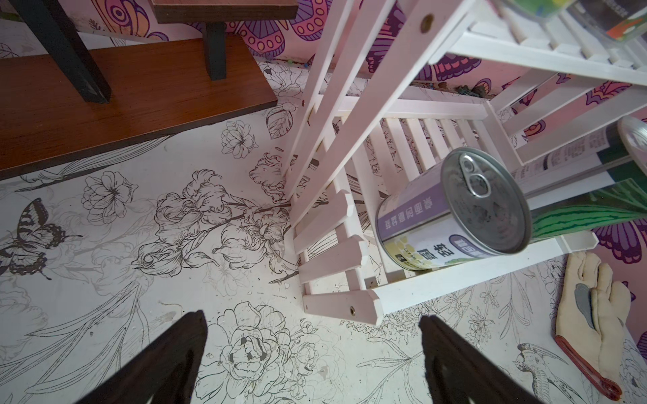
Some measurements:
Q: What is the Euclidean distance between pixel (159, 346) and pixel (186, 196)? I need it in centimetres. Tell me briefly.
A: The vector from pixel (159, 346) to pixel (186, 196) has a length of 26.5 cm.
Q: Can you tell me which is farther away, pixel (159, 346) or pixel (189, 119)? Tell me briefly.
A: Depth comparison of pixel (159, 346) and pixel (189, 119): the farther is pixel (189, 119).
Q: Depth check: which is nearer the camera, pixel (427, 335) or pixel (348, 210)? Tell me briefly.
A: Checking pixel (427, 335) against pixel (348, 210), the one with less depth is pixel (427, 335).
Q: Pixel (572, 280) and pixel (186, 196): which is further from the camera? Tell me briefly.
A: Looking at pixel (572, 280) and pixel (186, 196), the one further back is pixel (572, 280).
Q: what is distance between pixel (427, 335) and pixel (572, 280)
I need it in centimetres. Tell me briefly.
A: The distance of pixel (427, 335) from pixel (572, 280) is about 59.7 cm.
